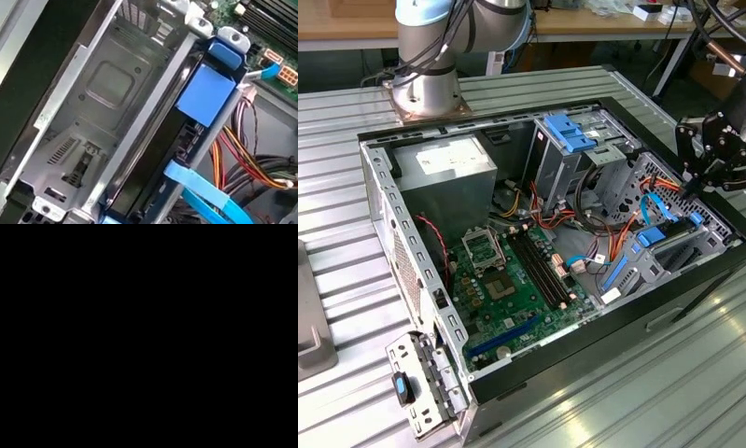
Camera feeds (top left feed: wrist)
* **the surface at (267,105) distance from the disk at (167,146):** 7.3 inches
* **depth difference (the surface at (209,175) farther than the surface at (81,217)):** 5.8 inches
* **which nearer the disk at (167,146) vs the surface at (267,105):** the disk at (167,146)
* **the surface at (142,51) camera range:** 13.2 inches
